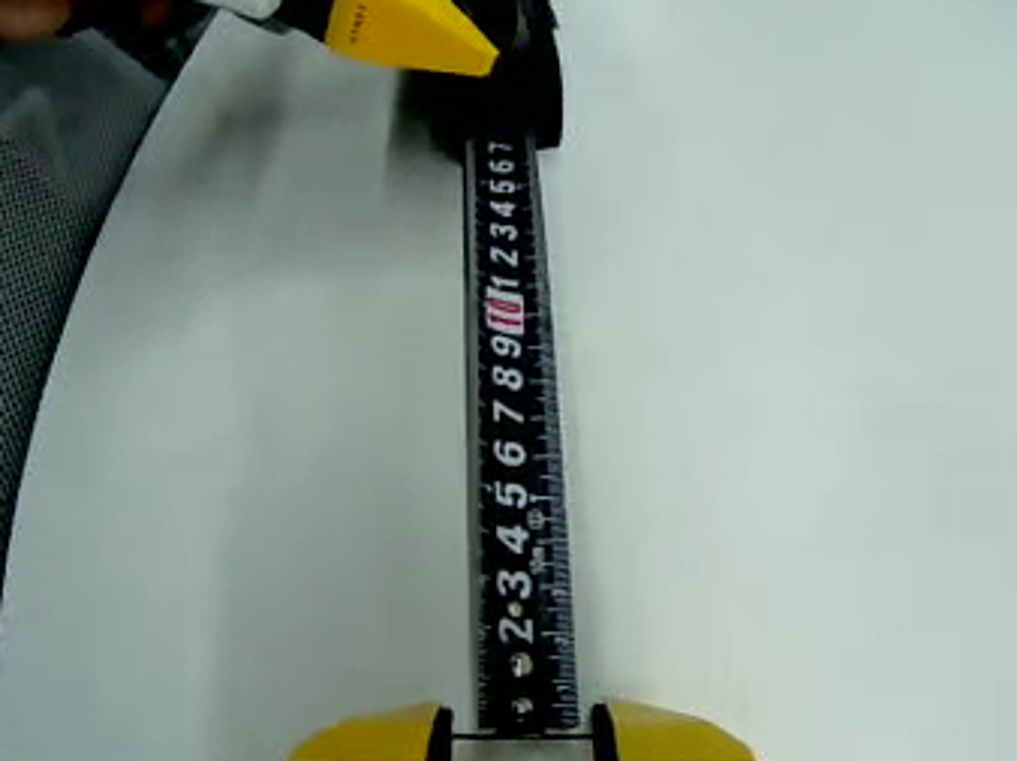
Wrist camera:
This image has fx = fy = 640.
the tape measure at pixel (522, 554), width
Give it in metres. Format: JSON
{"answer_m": 0.02}
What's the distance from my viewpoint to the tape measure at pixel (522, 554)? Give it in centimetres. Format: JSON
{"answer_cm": 14}
